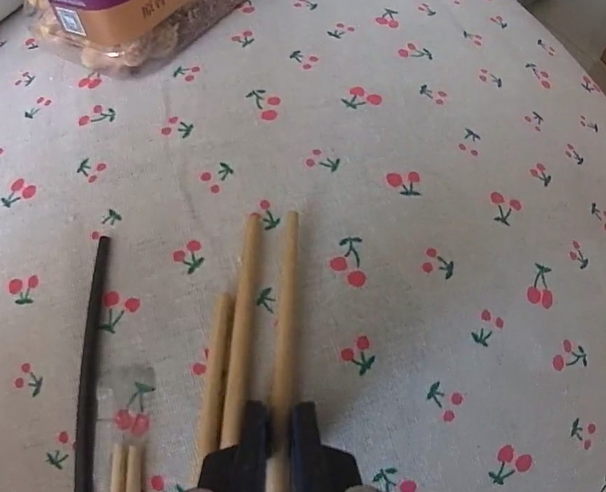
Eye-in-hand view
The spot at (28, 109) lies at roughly 17.2 cm from the camera.
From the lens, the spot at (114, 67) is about 17.4 cm away.
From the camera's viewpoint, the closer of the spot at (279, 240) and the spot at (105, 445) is the spot at (105, 445).
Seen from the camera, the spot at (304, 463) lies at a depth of 8.6 cm.
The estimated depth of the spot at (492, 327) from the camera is 14.0 cm.
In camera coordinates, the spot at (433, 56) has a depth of 19.5 cm.
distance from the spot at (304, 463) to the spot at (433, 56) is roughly 19.2 cm
